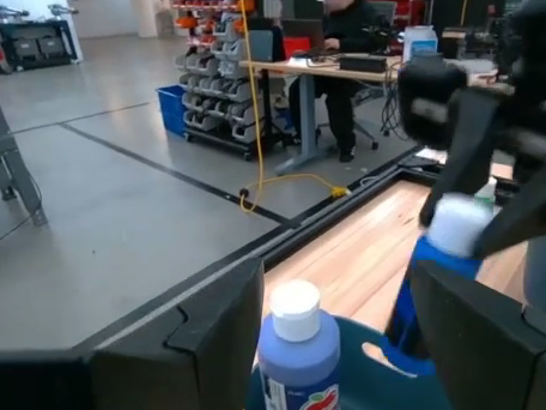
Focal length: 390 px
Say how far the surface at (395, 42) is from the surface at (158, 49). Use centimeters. 488.7cm.
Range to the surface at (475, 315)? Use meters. 0.069m.
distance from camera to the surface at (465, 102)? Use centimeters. 20.9cm.
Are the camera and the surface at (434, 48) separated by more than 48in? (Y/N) Y.
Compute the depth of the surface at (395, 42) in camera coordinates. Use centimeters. 236.5cm.
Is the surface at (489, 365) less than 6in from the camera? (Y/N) Y.
